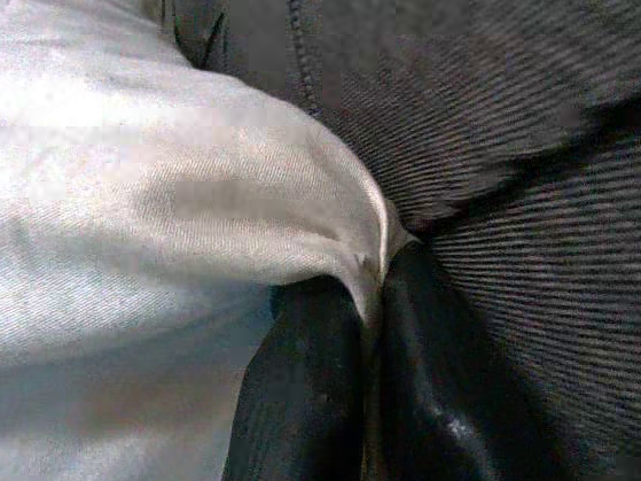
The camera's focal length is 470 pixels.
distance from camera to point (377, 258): 78mm
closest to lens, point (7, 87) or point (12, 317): point (12, 317)
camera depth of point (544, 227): 69mm
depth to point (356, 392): 62mm
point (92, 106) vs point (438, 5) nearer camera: point (438, 5)
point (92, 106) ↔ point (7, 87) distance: 28mm
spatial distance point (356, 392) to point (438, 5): 56mm
